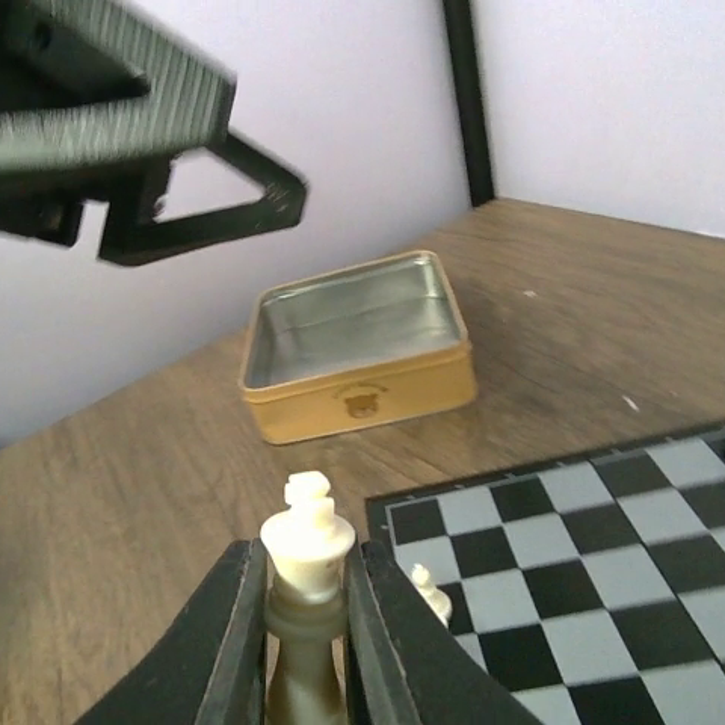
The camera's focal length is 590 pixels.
Prompt: On the wrist camera, does the arm need to shift up or down to be pointed dead at the board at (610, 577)?
Response: down

Prompt: The board sideways from the fingers: how far?
Response: 6.2 inches right

Prompt: how far do the fingers have to go forward to get to the board
Response: approx. 6.0 inches

